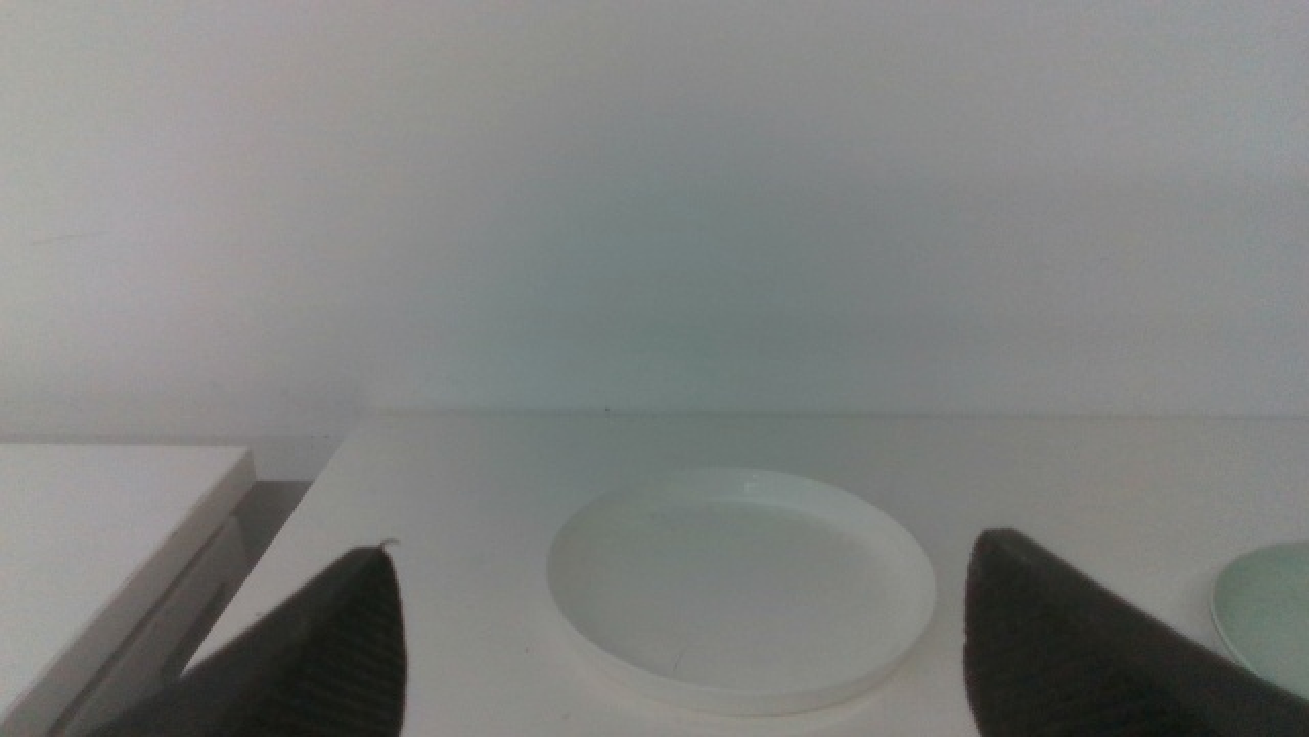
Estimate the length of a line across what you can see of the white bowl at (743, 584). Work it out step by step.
True size ≈ 18.0 cm
Edges: (551, 591), (933, 591)
Size in the image = 933 − 551 = 382 px
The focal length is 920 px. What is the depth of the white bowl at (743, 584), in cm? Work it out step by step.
Distance from the camera = focal length × true size ÷ size in the image = 920 × 18.0 ÷ 382 = 43.4 cm
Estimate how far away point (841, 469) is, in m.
0.585
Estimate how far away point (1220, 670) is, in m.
0.083
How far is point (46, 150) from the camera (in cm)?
58.9
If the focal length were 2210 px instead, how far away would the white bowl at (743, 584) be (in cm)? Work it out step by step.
Distance from the camera = focal length × true size ÷ size in the image = 2210 × 18.0 ÷ 382 = 104.1 cm
